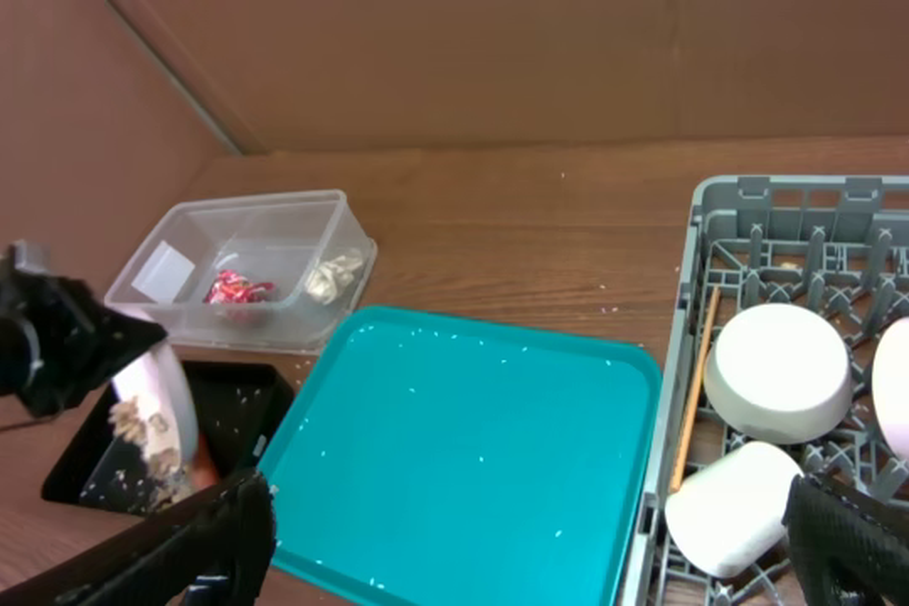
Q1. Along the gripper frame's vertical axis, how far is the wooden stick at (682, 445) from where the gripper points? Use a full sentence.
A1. For the arm to point straight at the wooden stick at (682, 445), its up/down shift in the tool frame is 8.4 in down.

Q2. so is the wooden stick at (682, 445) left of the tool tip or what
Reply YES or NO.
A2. NO

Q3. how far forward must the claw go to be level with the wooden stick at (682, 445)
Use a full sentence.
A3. The approach-axis offset between the TCP and the wooden stick at (682, 445) is 10.9 in.

